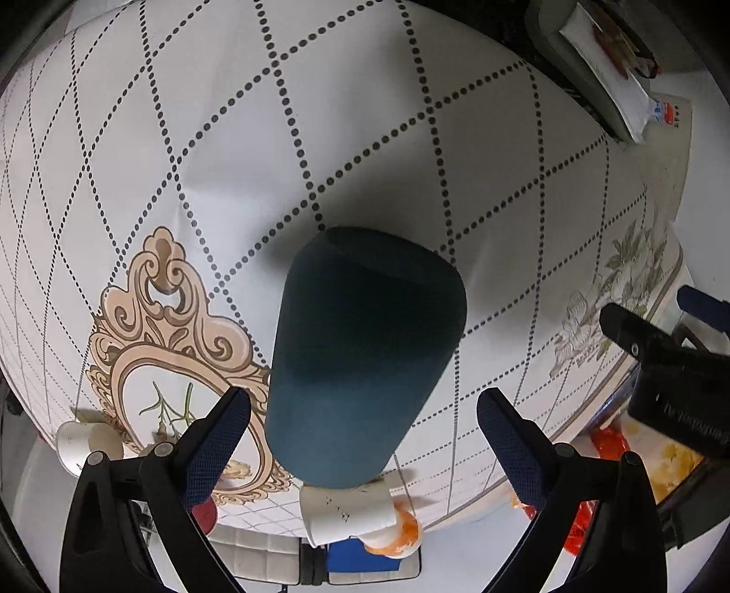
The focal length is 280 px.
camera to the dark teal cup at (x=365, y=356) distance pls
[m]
0.084 m
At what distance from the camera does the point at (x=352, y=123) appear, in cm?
9.9 cm
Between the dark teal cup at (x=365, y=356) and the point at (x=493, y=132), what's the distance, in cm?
11.6 cm
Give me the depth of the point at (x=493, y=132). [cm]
10.2 cm
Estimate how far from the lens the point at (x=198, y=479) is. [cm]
6.4 cm
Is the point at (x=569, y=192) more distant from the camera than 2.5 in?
yes
